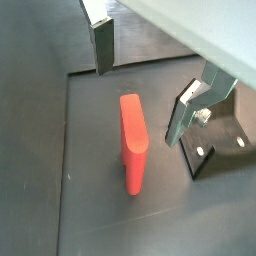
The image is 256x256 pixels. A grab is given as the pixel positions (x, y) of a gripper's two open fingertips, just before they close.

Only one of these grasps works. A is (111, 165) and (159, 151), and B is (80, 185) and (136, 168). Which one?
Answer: A

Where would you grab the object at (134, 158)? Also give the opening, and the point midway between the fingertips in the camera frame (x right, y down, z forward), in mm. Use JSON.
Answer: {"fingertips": [[114, 143], [150, 136]], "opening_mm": 47, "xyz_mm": [10, 11, 201]}

